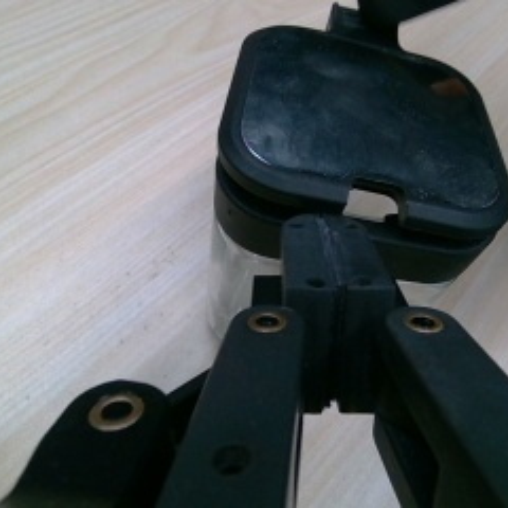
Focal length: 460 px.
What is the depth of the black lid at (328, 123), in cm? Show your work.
Actual span ≈ 7.6 cm
Endpoints: (226, 104), (501, 155)
Span in pixels = √((501 − 226)² + (155 − 104)²) = 280 px
Depth = focal length × actual span / span in pixels = 460 × 7.6 / 280 = 12.5 cm
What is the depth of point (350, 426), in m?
0.166
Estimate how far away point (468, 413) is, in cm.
5.5
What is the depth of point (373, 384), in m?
0.081
